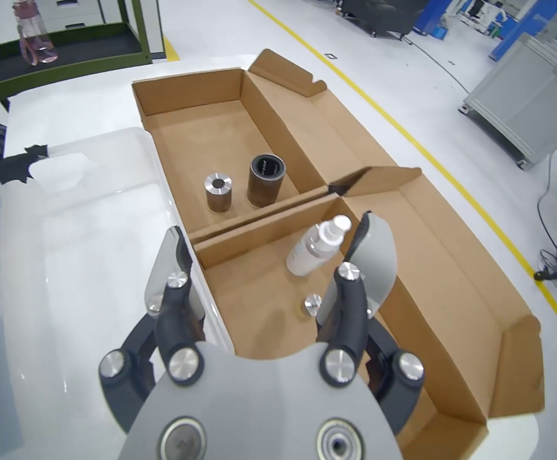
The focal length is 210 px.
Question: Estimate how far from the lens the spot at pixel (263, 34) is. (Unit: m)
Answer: That's 2.067 metres.

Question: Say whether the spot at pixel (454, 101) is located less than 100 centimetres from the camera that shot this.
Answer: No

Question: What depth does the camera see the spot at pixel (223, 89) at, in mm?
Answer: That's 430 millimetres.

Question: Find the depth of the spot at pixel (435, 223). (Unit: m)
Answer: I'd say 0.391 metres.

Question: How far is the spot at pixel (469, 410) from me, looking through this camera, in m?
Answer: Roughly 0.208 metres from the viewpoint.

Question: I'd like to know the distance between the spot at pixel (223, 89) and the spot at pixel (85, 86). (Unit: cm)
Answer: 30.6 centimetres or so.

